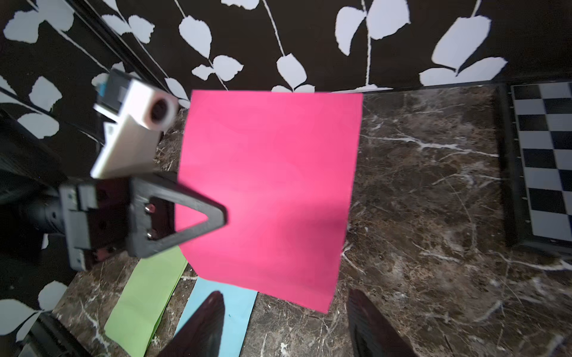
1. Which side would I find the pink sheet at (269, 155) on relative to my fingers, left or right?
left
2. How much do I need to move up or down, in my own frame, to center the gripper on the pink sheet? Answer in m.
0.038 up
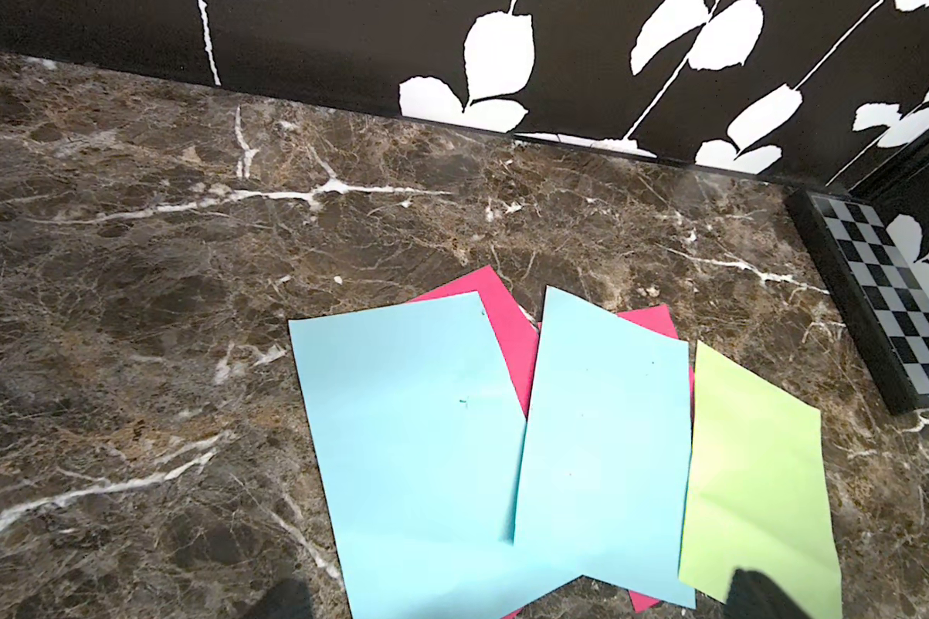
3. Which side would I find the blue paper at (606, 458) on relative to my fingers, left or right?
right
